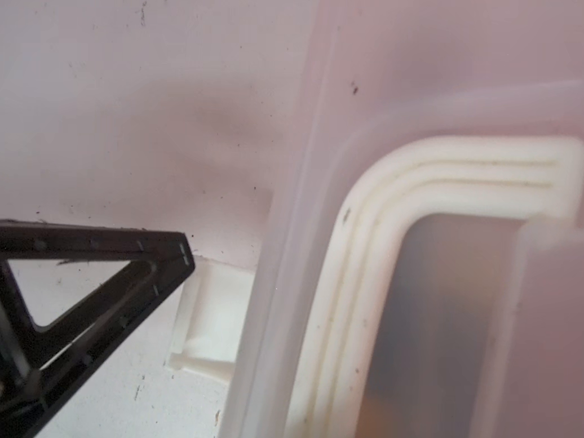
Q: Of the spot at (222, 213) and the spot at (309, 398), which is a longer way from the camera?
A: The spot at (222, 213)
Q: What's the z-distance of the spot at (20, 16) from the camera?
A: 42.6 cm
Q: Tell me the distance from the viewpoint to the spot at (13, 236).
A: 11.1 cm
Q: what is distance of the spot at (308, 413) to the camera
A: 9.2 cm
